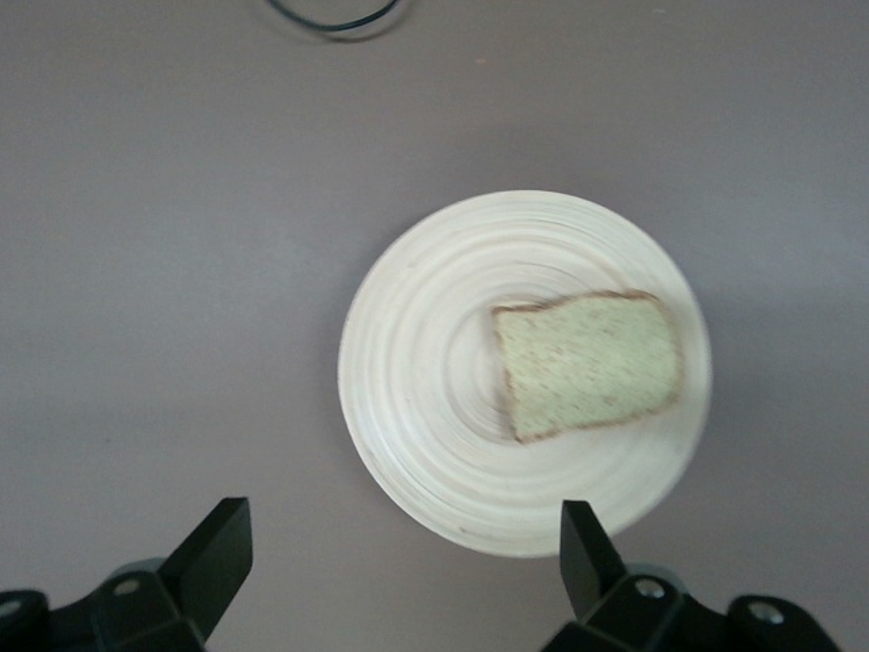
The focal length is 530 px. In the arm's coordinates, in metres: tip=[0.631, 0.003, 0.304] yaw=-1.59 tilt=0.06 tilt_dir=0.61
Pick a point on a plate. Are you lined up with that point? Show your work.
Plate: pixel (421, 374)
Spot straight below the gripper: (440, 389)
Offset right in the picture: about -0.016 m
Offset up in the picture: about 0.014 m
Picture right, in the arm's axes = (cos(yaw), sin(yaw)) = (cos(-1.59), sin(-1.59)) = (-0.019, -1.000)
Picture up, in the arm's axes = (-sin(yaw), cos(yaw)) = (1.000, -0.019)
Move = offset right * picture right + offset up * picture up = -0.016 * (-0.019, -1.000) + 0.014 * (1.000, -0.019) = (0.014, 0.016) m
Goal = tip + move = (0.631, 0.003) + (0.014, 0.016) = (0.645, 0.019) m
Distance to move = sqrt(0.014^2 + 0.016^2) = 0.021 m
Lined up (within 0.02 m)? 0.021 >= 0.02, so no
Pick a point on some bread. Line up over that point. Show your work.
Bread: pixel (592, 360)
Spot straight below the gripper: (440, 389)
Offset right in the picture: about 0.127 m
Offset up in the picture: about 0.026 m
Picture right, in the arm's axes = (cos(yaw), sin(yaw)) = (cos(-1.59), sin(-1.59)) = (-0.019, -1.000)
Picture up, in the arm's axes = (-sin(yaw), cos(yaw)) = (1.000, -0.019)
Move = offset right * picture right + offset up * picture up = 0.127 * (-0.019, -1.000) + 0.026 * (1.000, -0.019) = (0.024, -0.127) m
Goal = tip + move = (0.631, 0.003) + (0.024, -0.127) = (0.655, -0.124) m
Distance to move = sqrt(0.024^2 + (-0.127)^2) = 0.129 m
Lined up to begin with (within 0.02 m)? 0.129 >= 0.02, so no
